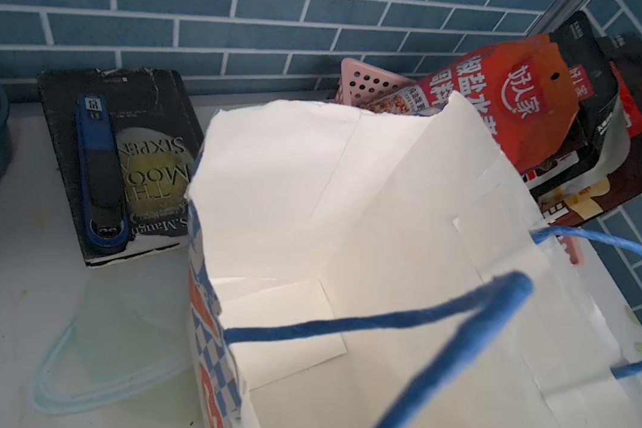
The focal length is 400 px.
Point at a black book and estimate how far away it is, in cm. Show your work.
Location: (146, 100)
Endpoints: (109, 71), (157, 249)
Span in pixels = √((157 - 109)² + (249 - 71)²) = 184 px
Physical span ≈ 20.7 cm
Distance = focal length × physical span / span in pixels = 400 × 20.7 / 184 = 45.0 cm
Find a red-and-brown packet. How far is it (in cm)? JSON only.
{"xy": [514, 80], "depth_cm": 46.2}
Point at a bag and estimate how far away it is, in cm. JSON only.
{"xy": [354, 211], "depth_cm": 35.2}
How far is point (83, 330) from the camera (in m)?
0.365
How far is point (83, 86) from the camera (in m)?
0.436
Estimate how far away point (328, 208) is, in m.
0.325
